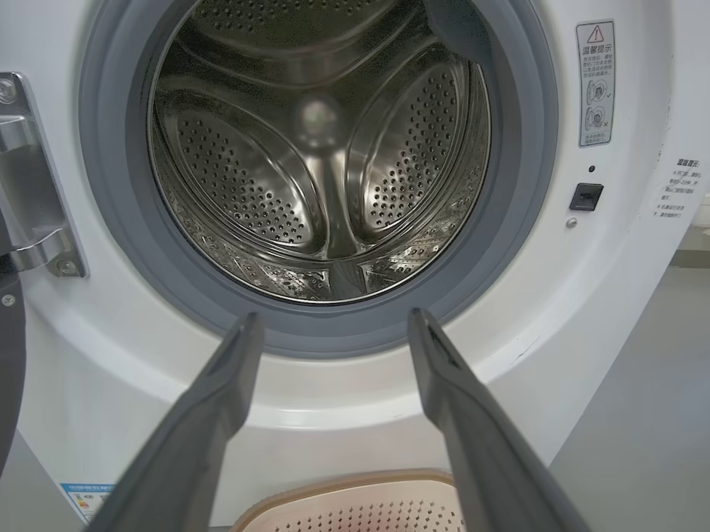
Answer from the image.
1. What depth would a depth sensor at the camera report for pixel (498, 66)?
~0.231m.
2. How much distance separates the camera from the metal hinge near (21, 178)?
~0.203m.
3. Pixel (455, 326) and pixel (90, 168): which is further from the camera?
Pixel (455, 326).
